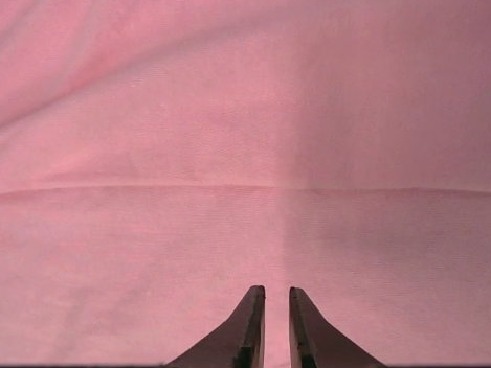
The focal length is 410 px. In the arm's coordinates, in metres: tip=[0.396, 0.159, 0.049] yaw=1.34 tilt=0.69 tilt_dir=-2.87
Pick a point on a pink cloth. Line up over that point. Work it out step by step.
Pink cloth: pixel (392, 152)
Going straight down, the gripper lands at: (306, 266)
Offset right in the image ≈ 0.034 m
Offset up in the image ≈ 0.049 m
Image right, in the arm's axes = (cos(yaw), sin(yaw)) = (cos(1.34), sin(1.34)) = (0.229, 0.973)
Image up, in the arm's axes = (-sin(yaw), cos(yaw)) = (-0.973, 0.229)
Move = offset right × image right + offset up × image up = 0.034 × (0.229, 0.973) + 0.049 × (-0.973, 0.229) = (-0.040, 0.044) m
Goal = tip + move = (0.396, 0.159) + (-0.040, 0.044) = (0.356, 0.203) m
Distance to move = √((-0.040)² + 0.044²) = 0.059 m
Lined up to begin with (within 0.02 m)? 0.059 ≥ 0.02, so no
